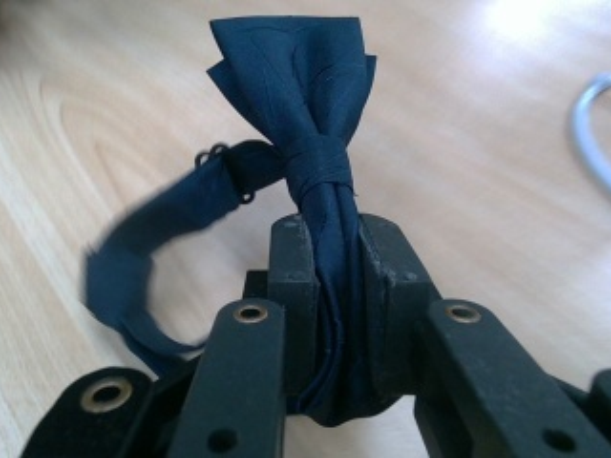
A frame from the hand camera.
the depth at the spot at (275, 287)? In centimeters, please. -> 7.3 cm.
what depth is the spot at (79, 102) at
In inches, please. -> I'd estimate 8.2 in.
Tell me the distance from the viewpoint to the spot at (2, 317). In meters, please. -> Its depth is about 0.137 m.
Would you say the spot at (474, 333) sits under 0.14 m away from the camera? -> yes
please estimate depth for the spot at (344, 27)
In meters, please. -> The depth is 0.115 m.
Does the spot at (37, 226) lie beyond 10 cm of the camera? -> yes
